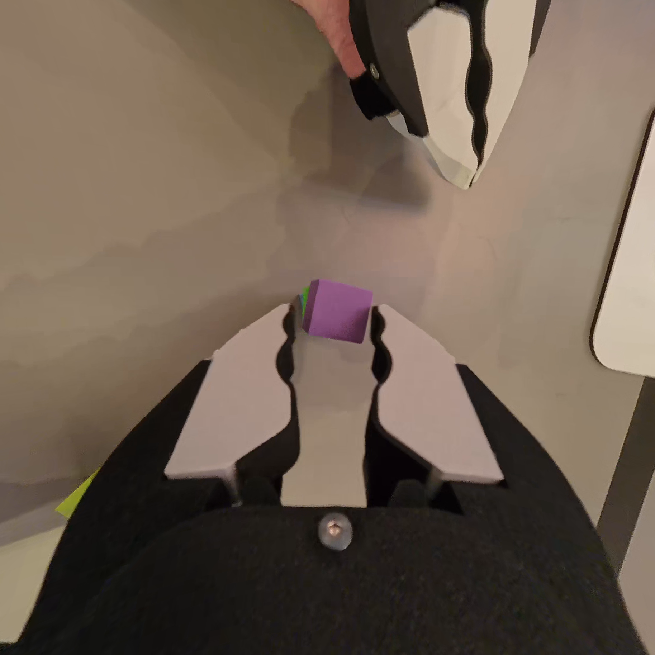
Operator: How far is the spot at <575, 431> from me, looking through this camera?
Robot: 24.9 cm
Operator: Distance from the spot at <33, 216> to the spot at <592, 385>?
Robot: 42.2 cm
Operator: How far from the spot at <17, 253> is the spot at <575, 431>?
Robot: 42.7 cm
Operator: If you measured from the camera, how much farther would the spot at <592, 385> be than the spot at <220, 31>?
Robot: 7.1 cm
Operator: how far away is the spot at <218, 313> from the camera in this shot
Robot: 19.2 cm
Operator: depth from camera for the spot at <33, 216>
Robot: 17.0 cm
